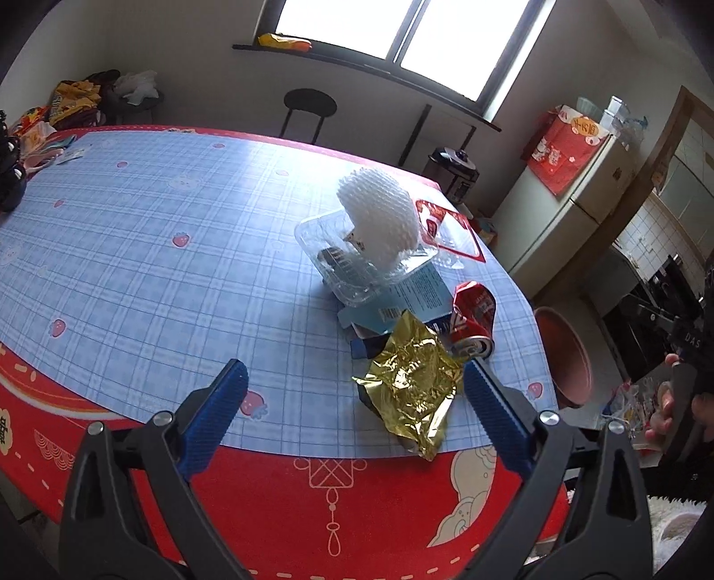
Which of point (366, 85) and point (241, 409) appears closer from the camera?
point (241, 409)

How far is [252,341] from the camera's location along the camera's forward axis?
0.26 meters

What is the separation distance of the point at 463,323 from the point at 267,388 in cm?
22.6

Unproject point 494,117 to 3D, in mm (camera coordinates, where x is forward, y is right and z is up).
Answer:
(1306, 847, 1042)

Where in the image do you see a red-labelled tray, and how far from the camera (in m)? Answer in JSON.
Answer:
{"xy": [451, 232], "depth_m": 0.466}

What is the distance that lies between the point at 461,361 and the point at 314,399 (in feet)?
0.59

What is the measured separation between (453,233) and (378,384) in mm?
331

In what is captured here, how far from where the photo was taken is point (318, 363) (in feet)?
0.88

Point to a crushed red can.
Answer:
(474, 319)

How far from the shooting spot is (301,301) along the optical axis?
0.31 meters

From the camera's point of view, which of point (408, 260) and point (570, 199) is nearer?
point (408, 260)

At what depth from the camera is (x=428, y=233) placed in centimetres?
42.0

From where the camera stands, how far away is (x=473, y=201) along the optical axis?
181.0 cm

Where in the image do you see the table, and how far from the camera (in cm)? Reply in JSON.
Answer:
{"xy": [134, 250], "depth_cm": 26.6}

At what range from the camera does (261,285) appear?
1.005ft

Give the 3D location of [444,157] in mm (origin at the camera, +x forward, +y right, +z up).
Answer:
(1191, 425, 630)

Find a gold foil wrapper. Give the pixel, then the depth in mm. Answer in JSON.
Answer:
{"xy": [413, 384], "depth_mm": 266}

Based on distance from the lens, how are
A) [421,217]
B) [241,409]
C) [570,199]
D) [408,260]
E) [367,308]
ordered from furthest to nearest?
1. [570,199]
2. [421,217]
3. [408,260]
4. [367,308]
5. [241,409]

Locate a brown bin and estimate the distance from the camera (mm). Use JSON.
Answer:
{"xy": [565, 357], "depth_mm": 555}

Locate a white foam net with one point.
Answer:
(379, 214)

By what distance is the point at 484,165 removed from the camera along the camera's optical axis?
62.11 inches

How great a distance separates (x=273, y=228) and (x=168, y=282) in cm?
16.7

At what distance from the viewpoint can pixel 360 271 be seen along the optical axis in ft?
1.02
